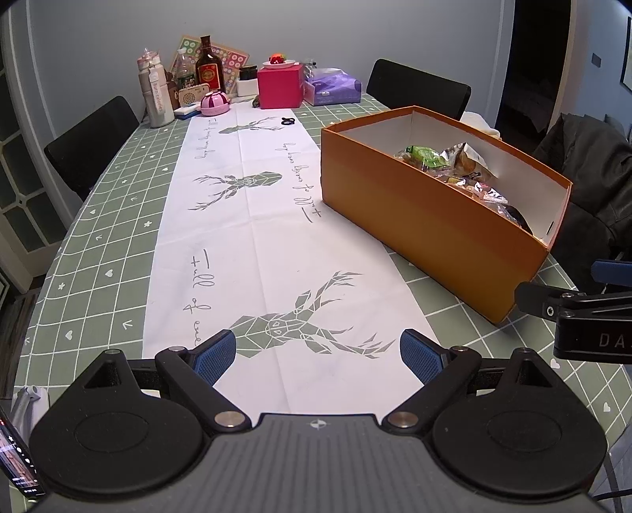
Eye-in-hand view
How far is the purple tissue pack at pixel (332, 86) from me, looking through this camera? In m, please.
Somewhere near 0.736 m.
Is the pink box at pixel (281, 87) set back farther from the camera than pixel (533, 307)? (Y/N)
Y
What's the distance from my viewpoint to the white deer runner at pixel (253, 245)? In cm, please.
36.5 cm from the camera.
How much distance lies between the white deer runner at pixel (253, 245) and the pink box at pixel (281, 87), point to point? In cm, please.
The distance is about 58.2 cm.
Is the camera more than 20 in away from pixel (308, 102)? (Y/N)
Y
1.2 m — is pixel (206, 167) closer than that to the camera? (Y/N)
Y
